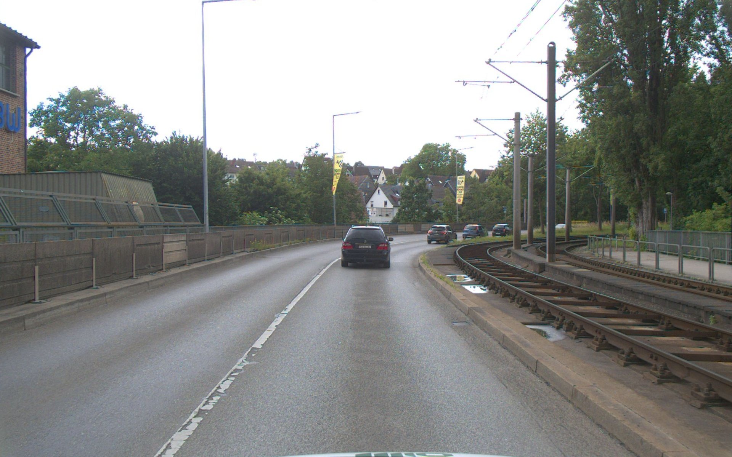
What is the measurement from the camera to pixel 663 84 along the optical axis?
4088 cm

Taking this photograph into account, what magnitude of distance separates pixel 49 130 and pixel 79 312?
41.2 metres

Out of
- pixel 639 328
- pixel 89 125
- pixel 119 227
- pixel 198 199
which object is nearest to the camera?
pixel 639 328

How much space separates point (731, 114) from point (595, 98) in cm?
1055

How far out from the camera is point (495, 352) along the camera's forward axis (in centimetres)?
770

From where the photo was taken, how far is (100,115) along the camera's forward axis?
157 ft

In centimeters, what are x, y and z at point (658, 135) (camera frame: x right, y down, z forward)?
(1842, -547, 3951)

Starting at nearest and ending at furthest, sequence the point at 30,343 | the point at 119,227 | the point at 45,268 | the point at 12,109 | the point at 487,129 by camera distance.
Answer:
the point at 30,343
the point at 45,268
the point at 119,227
the point at 12,109
the point at 487,129

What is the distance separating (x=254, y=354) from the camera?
7.33 meters

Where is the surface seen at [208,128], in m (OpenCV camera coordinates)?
(-7.00, -3.90, 26.31)

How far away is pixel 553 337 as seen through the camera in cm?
793

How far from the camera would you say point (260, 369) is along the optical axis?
21.7ft

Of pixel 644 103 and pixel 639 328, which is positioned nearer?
pixel 639 328

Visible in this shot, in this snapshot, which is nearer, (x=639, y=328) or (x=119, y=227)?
(x=639, y=328)

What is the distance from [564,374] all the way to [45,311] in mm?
7345

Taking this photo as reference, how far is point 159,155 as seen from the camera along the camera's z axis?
1953 inches

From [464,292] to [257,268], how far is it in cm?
965

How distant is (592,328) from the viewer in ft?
26.5

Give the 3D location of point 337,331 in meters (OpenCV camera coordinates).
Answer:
(-0.51, 1.49, 9.02)

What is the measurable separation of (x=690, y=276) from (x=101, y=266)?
55.3ft

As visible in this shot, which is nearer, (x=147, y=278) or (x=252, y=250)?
(x=147, y=278)

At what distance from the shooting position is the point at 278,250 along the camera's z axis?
31.6 metres

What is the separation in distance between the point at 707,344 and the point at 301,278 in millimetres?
11687
